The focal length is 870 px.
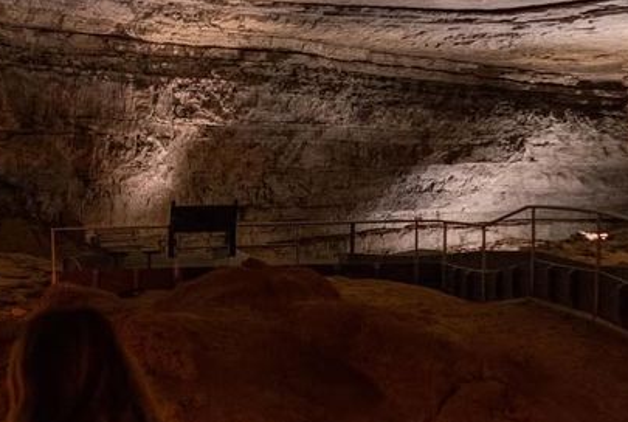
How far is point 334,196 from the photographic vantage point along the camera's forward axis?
70.0 ft

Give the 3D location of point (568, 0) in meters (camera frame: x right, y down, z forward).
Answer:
(4.06, -3.40, 14.82)

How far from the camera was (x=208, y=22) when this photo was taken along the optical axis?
15983 mm

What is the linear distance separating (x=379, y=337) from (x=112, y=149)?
1085cm

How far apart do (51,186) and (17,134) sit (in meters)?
1.22

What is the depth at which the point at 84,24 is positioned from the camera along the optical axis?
15563 mm

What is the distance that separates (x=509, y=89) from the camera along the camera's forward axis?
21.5m

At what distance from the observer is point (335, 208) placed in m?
21.5

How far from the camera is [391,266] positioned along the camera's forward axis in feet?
45.5

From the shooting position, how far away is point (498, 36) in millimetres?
17116

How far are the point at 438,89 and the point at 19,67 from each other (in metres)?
9.64

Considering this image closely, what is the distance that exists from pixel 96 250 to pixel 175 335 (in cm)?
819

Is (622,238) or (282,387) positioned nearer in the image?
(282,387)

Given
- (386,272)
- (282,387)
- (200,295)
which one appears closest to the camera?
(282,387)

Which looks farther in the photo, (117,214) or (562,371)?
(117,214)

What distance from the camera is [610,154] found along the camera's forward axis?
23.7 m

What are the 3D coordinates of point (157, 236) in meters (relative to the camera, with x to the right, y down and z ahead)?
(-3.21, 0.53, 17.67)

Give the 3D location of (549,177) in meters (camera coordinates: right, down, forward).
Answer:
(6.07, -0.87, 23.78)

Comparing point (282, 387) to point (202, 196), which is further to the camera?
point (202, 196)

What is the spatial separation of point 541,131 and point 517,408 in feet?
53.9

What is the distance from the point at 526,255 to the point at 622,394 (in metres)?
5.39

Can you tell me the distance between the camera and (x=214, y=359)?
7255 millimetres

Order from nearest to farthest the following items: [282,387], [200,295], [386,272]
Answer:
[282,387]
[200,295]
[386,272]
